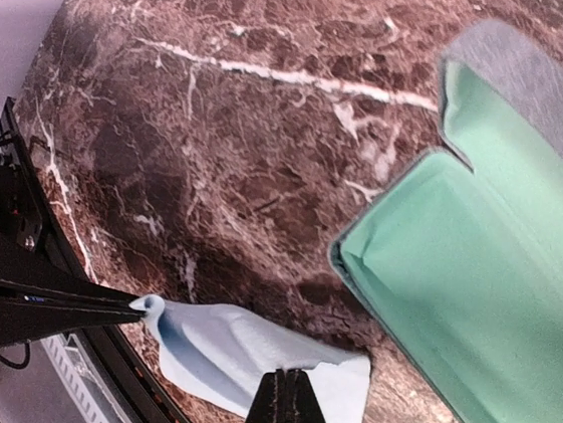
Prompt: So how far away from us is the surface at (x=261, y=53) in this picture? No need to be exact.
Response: about 18 centimetres

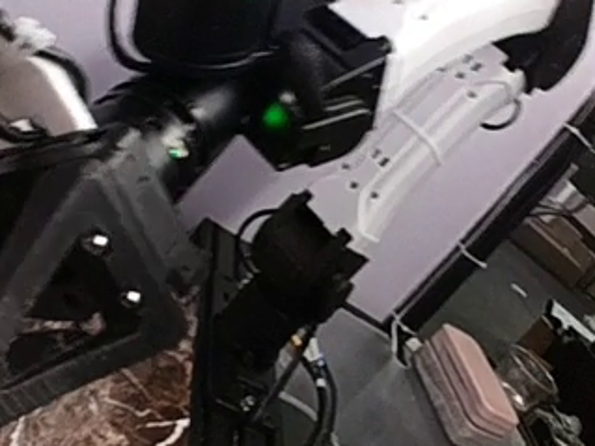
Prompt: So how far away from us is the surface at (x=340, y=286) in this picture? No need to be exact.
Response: about 50 centimetres

